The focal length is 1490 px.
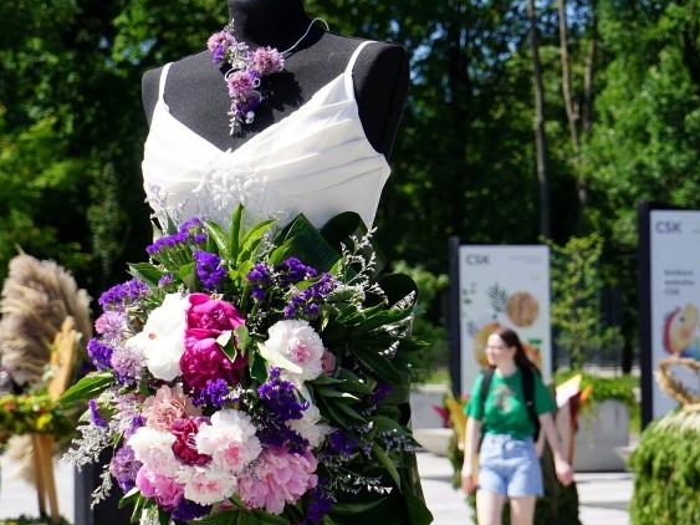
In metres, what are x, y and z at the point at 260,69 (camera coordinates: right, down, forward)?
(-0.21, -0.45, 3.51)

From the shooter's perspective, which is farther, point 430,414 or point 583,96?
point 583,96

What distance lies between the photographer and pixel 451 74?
35546 mm

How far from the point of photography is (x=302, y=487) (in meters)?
2.96

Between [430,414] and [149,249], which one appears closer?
[149,249]

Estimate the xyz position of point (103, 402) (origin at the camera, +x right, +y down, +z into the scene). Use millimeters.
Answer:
(-527, 300, 3222)

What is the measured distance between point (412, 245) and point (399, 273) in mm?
31492

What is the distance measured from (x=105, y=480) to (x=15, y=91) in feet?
80.4

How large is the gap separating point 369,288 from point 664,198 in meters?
28.9

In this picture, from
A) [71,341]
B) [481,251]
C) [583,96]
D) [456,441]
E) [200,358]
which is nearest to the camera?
[200,358]

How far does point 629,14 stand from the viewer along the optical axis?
30092mm

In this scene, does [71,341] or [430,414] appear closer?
[71,341]

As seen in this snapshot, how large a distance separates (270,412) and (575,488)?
9.57m

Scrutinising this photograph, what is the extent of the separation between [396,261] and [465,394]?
18.1 metres

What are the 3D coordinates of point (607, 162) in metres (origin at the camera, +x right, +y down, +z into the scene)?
(5.84, -2.27, 33.74)

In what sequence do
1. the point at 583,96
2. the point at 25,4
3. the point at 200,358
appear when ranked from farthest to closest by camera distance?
the point at 583,96 → the point at 25,4 → the point at 200,358

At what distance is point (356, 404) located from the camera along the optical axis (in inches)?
123

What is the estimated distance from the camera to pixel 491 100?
36090 mm

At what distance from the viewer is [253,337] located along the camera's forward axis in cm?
306

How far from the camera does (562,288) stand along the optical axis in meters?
21.7

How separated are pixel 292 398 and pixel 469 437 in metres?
6.09

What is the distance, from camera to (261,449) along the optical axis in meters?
2.94

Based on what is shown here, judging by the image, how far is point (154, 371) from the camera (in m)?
3.01
